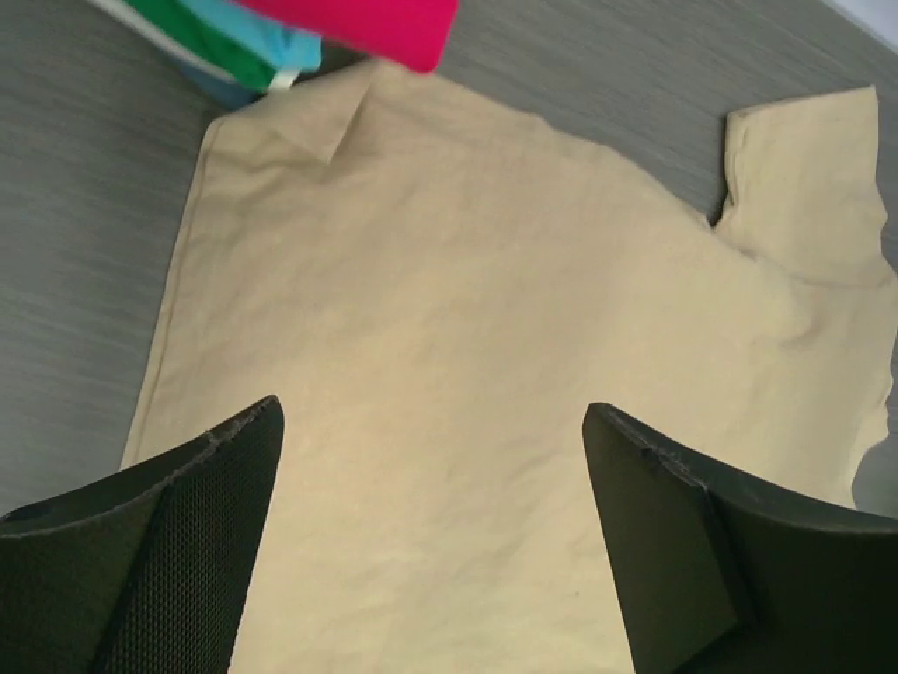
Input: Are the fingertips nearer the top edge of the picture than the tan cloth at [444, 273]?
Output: No.
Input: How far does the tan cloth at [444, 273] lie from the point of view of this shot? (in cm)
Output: Roughly 39.2 cm from the viewpoint.
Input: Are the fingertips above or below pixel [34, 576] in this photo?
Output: In the photo, the fingertips are above pixel [34, 576].
